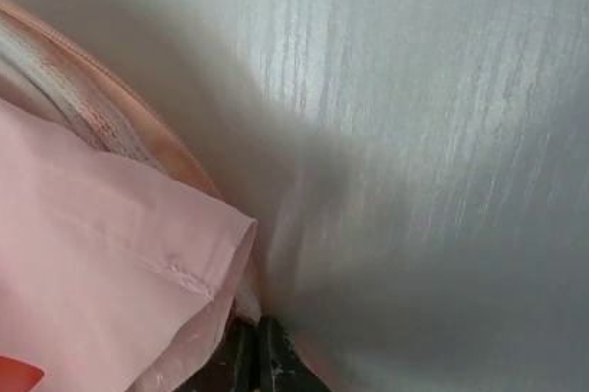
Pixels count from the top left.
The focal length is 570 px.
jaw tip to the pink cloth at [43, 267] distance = 6 cm
